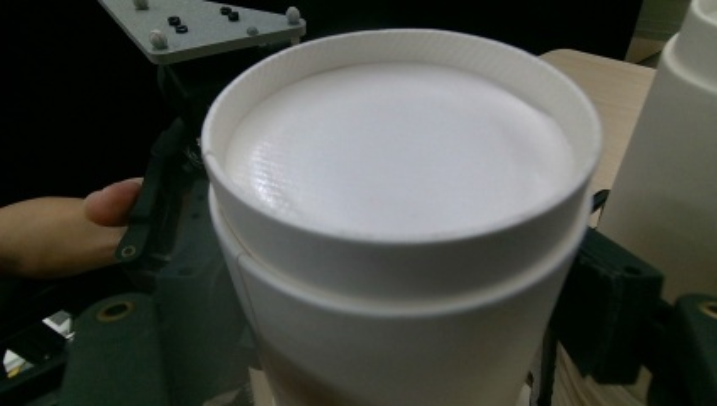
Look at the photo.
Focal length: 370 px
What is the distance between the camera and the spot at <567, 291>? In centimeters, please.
8.0 centimeters

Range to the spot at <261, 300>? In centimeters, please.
6.1 centimeters

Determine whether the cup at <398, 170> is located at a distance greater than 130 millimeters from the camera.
No

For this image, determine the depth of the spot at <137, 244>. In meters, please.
0.137 meters

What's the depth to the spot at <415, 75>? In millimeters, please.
89 millimeters

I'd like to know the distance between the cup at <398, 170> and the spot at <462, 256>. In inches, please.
1.0 inches

